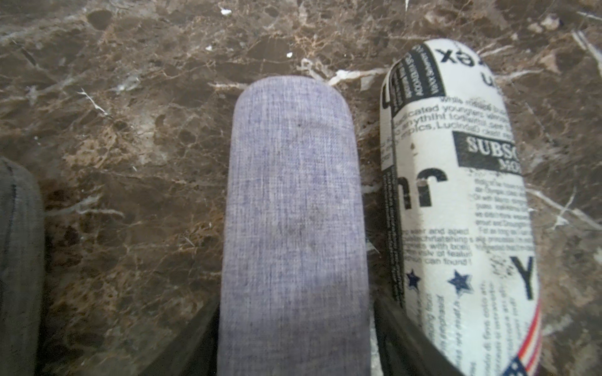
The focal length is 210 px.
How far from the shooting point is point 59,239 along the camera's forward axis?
11.3 centimetres

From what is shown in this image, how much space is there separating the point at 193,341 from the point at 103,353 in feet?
0.24

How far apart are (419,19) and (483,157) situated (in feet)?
0.40

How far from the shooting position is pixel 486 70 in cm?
11.0

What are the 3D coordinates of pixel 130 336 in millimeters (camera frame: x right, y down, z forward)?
(-84, 70, 105)

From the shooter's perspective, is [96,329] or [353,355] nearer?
[353,355]

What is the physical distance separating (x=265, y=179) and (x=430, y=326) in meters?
0.08

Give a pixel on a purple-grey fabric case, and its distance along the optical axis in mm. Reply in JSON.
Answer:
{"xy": [293, 195], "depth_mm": 85}

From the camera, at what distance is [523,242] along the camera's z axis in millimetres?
91

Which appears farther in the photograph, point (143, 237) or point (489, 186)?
point (143, 237)

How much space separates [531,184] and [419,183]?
10.0 centimetres

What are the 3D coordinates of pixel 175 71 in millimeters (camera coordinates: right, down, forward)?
(-81, -71, 139)

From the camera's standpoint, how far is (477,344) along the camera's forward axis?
78 mm

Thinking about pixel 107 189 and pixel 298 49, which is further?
pixel 298 49

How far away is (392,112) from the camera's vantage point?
112 mm

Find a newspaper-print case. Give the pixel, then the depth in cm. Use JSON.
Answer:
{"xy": [456, 195], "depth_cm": 8.7}

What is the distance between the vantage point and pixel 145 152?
0.413 feet

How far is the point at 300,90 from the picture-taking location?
10.1 cm

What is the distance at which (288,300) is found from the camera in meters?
0.07
